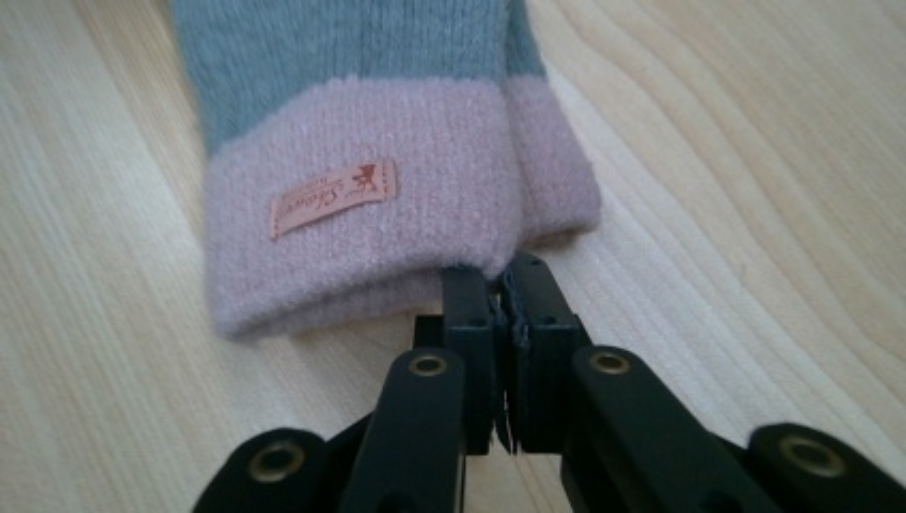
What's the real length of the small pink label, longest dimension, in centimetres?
3.4
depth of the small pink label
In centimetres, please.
11.5
